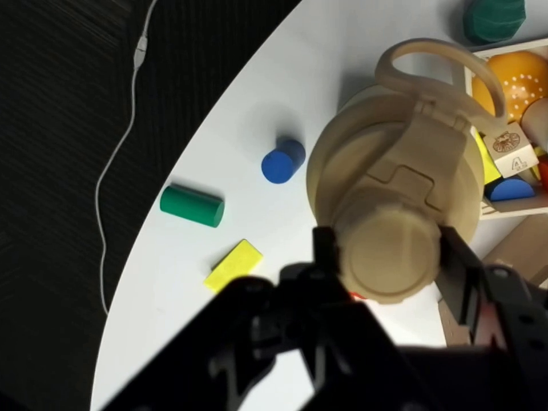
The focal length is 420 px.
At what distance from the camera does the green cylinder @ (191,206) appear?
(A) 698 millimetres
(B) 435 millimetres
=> B
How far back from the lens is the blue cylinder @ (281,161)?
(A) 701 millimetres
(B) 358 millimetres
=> B
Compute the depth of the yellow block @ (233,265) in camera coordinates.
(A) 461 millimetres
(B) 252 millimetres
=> A
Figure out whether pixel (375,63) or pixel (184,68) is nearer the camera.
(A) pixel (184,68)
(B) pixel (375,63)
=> B
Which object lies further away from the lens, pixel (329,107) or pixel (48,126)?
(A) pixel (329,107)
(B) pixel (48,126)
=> B
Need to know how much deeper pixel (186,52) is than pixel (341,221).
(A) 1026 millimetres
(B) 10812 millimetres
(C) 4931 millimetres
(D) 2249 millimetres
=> A
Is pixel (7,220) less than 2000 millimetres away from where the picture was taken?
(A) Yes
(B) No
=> A
